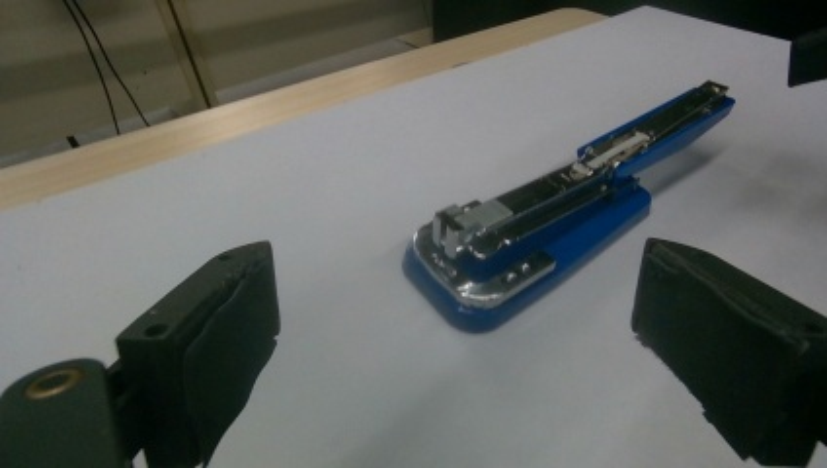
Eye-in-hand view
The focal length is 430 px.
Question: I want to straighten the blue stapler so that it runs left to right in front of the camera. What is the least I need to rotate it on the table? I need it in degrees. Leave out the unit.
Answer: 30

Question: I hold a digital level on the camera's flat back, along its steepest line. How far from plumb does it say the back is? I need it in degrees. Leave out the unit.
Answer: 44

